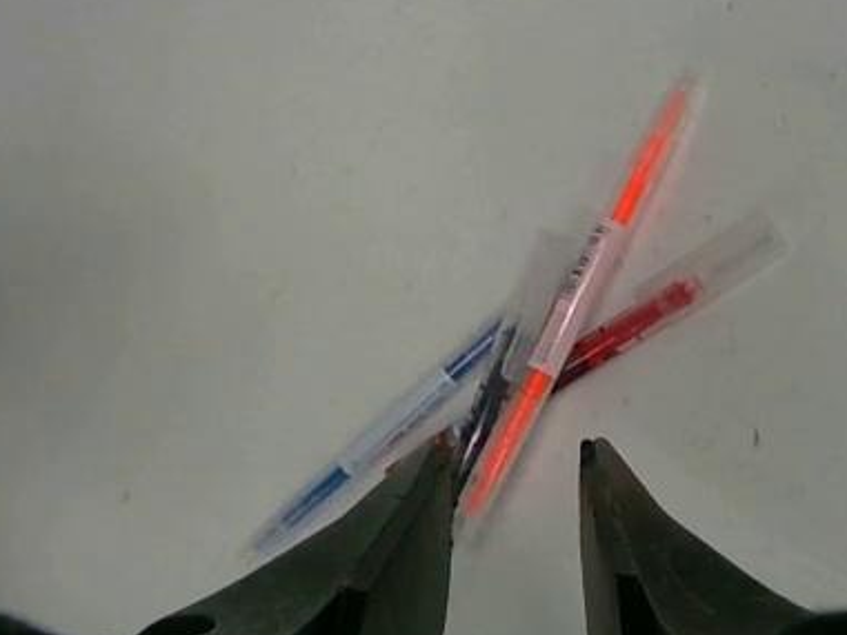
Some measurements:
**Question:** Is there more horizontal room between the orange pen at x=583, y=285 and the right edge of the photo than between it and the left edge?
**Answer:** No.

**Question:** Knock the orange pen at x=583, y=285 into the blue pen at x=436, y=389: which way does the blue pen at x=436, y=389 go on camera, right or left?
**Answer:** Left.

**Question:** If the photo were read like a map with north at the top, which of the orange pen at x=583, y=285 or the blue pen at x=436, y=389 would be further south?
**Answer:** The blue pen.

